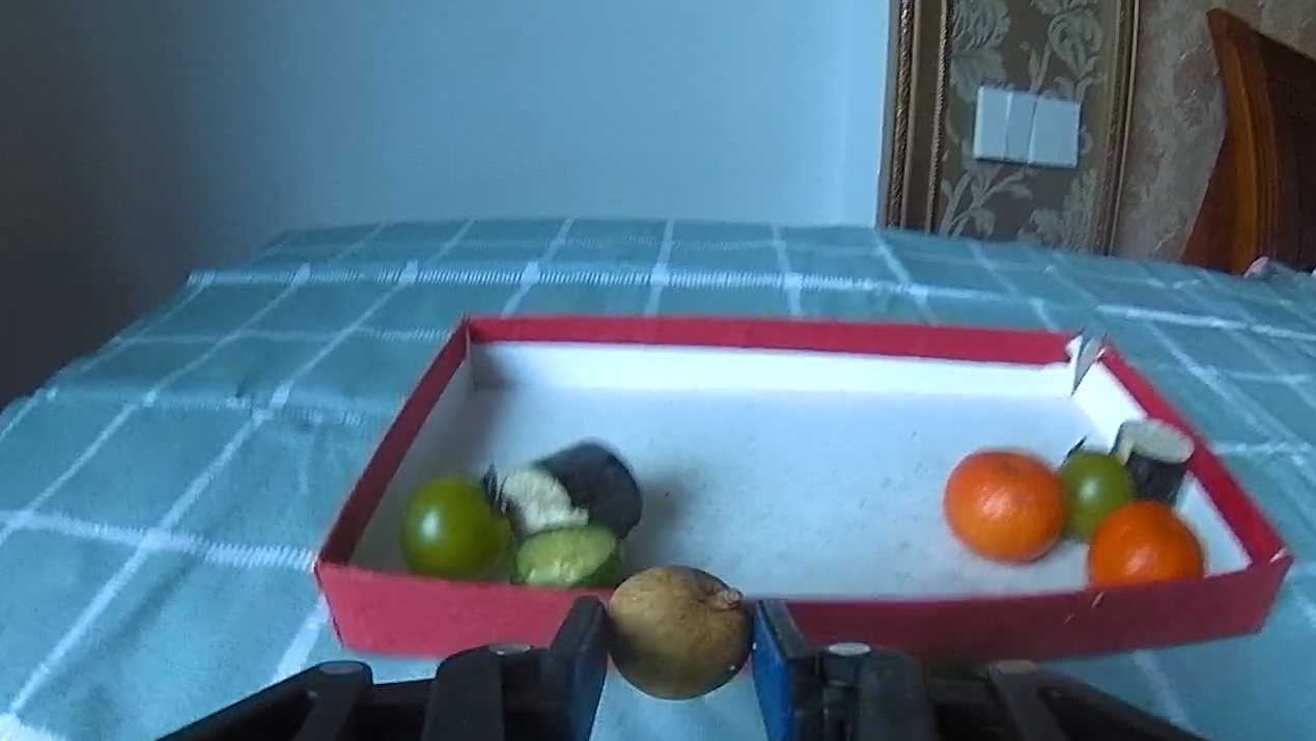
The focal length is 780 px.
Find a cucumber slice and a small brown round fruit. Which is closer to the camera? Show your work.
Cucumber slice: pixel (569, 553), depth ≈ 20.6 cm
Small brown round fruit: pixel (676, 631), depth ≈ 13.4 cm
Depths: 13.4 < 20.6
Closer to the camera: small brown round fruit
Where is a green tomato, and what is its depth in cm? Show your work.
Pixel: (455, 527)
Endpoints: (401, 523), (512, 533)
Apparent size = sqrt((512 - 401)^2 + (533 - 523)^2) = 111 px
Real size ≈ 3.4 cm
Depth = focal length * real size / apparent size = 780 * 3.4 / 111 = 23.9 cm
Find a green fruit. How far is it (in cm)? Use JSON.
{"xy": [1098, 488], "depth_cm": 24.8}
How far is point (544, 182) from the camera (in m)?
0.83
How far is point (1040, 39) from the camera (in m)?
0.81
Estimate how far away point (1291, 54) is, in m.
0.90
